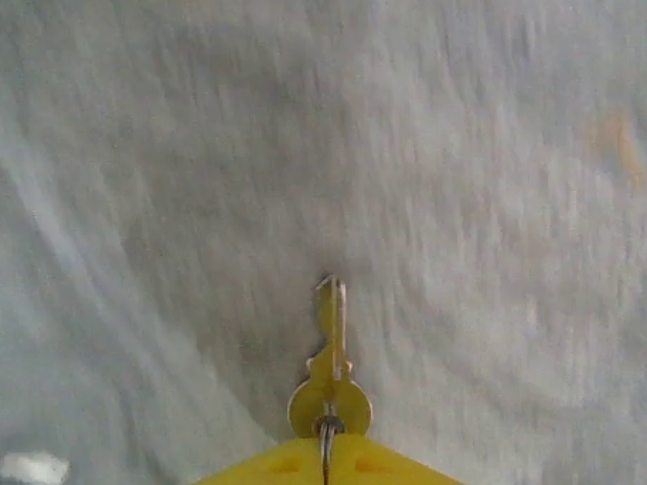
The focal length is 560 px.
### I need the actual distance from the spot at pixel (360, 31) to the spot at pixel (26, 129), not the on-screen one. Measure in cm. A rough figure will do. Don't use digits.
five centimetres

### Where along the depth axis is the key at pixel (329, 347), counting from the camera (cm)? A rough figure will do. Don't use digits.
nine centimetres

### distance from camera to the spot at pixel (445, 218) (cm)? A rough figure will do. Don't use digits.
nine centimetres

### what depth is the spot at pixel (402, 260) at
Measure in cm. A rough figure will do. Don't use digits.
nine centimetres

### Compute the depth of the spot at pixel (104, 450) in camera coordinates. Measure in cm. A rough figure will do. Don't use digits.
nine centimetres

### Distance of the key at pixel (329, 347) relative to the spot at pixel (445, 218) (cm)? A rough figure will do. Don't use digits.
three centimetres

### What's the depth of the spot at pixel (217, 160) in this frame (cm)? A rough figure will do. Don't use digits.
eight centimetres

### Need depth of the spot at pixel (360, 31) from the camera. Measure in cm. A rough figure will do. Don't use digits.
eight centimetres

